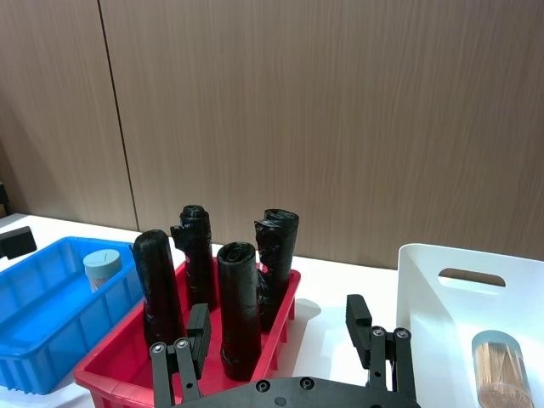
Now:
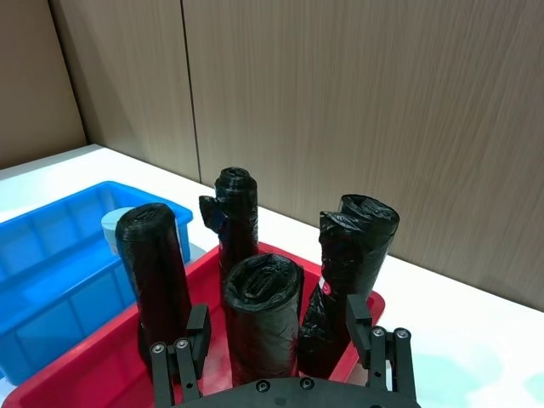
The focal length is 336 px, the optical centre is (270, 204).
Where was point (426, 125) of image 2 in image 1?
[305, 164]
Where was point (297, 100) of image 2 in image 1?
[216, 157]
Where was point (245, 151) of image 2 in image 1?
[178, 199]
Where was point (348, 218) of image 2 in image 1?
[271, 221]
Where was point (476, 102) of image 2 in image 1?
[329, 148]
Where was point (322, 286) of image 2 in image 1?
[262, 269]
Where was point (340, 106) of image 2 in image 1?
[248, 158]
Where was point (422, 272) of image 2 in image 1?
[321, 262]
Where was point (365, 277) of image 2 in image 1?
[286, 254]
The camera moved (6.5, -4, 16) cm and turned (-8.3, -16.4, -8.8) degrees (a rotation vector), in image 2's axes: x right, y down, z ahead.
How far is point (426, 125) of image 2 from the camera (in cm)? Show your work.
Match in image 1: (305, 164)
Lens distortion: small
Without the rotation = (305, 164) rotated by (8.3, 16.4, 8.8) degrees = (421, 122)
Parallax in x = 421 - 426 = -5 px, too small to triangulate
Depth ≈ 37.2 cm
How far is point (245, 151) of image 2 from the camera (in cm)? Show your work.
Match in image 1: (178, 199)
Lens distortion: small
Without the rotation = (178, 199) rotated by (8.3, 16.4, 8.8) degrees = (281, 144)
Parallax in x = 281 - 245 = 36 px
Pixels from centre = 281 - 270 = 11 px
Depth = (focal length * move right - pixels from centre * move ahead) / parallax = (336 * 6.5 - 11 * 16) / 36 = (2184 - 176) / 36 = 2008 / 36 = 55.8 cm
